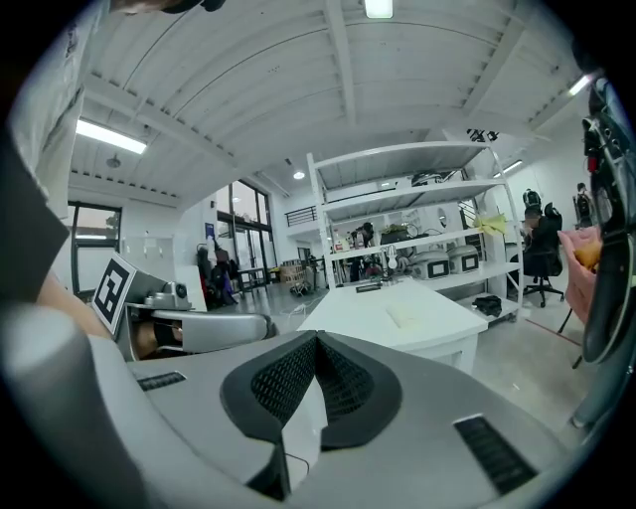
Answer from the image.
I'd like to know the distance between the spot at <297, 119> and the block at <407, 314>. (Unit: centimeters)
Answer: 235.0 cm
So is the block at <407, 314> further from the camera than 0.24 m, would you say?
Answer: Yes
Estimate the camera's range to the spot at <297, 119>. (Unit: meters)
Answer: 1.563 m
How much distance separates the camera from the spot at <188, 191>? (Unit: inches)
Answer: 86.0 in
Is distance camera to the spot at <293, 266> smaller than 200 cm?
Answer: No
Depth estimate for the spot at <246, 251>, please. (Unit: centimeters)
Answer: 509.3 cm
